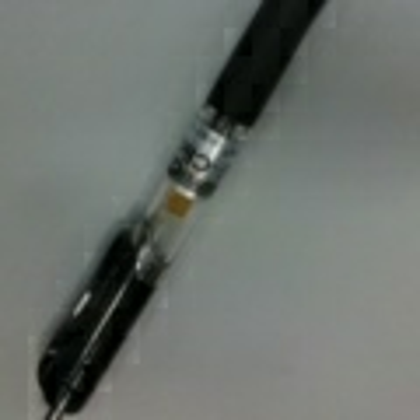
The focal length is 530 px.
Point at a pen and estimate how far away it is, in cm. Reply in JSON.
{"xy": [75, 358], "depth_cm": 13.4}
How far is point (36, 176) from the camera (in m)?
0.127
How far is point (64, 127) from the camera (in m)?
0.123
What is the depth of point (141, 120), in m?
0.122
